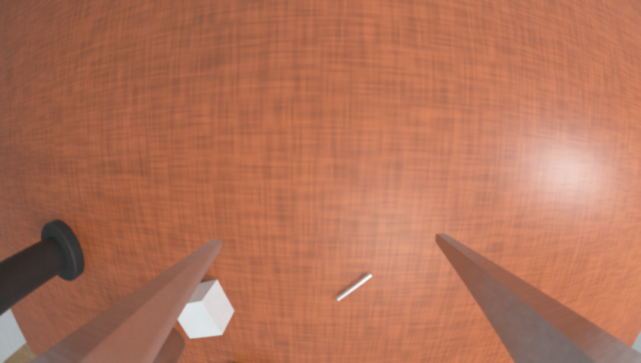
the point at (x=283, y=48) vs the point at (x=620, y=283), which is further away
[A] the point at (x=283, y=48)
[B] the point at (x=620, y=283)
[B]
Work out how far the cube near (x=206, y=311) is from the camera's viewpoint.
[A] 9.4 in
[B] 6.3 in
[C] 4.3 in
[D] 13.9 in
[A]
Figure out whether the point at (x=143, y=100) or the point at (x=230, y=353) is nearer the camera.
[A] the point at (x=230, y=353)
[B] the point at (x=143, y=100)
[B]
Work out which of the point at (x=214, y=1) and the point at (x=512, y=242) is closer to the camera.
[A] the point at (x=214, y=1)
[B] the point at (x=512, y=242)
[A]
how far away is the point at (x=93, y=131) from the camera in this shot
[A] 10.0 in
[B] 4.7 in
[C] 1.1 in
[D] 2.3 in
[A]
how far away is the point at (x=93, y=131) from the cube near (x=206, y=311)
[A] 9.4 in
[B] 4.8 in
[C] 2.4 in
[A]
